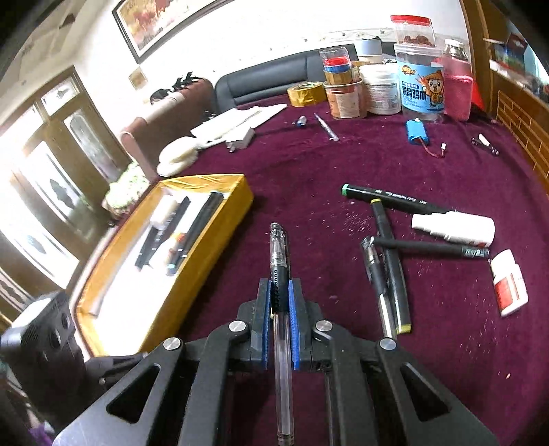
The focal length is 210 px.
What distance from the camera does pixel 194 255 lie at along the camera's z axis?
21.8 centimetres

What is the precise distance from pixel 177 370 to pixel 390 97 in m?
0.492

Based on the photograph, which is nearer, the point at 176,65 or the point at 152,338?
the point at 152,338

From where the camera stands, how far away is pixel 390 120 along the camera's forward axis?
0.332 metres

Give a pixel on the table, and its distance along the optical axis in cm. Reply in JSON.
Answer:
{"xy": [309, 172], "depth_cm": 30.5}

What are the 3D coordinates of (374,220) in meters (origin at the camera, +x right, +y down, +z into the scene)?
(0.109, -0.013, 0.215)

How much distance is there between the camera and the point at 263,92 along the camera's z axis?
52.08 inches

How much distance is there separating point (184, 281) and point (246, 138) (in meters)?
0.343

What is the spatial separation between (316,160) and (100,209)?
327.9 centimetres

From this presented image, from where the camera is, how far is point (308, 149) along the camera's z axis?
1.138 feet

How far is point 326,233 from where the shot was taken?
0.743ft

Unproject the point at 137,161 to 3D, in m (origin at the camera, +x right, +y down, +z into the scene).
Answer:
(-0.990, -0.509, 1.210)

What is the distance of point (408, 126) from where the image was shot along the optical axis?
28.4cm

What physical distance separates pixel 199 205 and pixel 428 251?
0.335 m

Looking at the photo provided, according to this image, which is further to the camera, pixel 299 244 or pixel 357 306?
pixel 299 244

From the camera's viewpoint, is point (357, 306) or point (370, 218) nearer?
point (357, 306)

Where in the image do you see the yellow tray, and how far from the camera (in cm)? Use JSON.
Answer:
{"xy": [220, 220], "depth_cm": 24.7}

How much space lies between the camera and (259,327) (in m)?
0.081

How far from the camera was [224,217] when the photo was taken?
0.828 feet

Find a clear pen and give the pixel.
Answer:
(280, 274)
